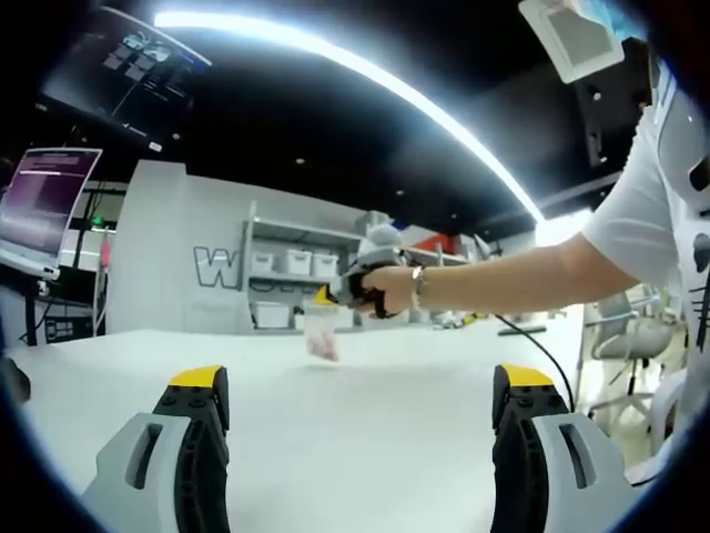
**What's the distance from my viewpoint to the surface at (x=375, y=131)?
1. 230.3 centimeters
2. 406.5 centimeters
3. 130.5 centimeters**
1.

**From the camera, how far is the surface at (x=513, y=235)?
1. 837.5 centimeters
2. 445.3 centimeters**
2.

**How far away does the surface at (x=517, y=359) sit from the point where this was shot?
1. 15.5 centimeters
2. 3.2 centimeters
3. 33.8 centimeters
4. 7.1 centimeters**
3.

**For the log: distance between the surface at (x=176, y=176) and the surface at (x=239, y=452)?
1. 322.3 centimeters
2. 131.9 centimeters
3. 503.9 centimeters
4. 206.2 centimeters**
1.

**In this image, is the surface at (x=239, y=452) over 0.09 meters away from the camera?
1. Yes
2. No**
1.

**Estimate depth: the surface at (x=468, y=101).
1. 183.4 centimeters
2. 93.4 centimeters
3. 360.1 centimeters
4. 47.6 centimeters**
1.

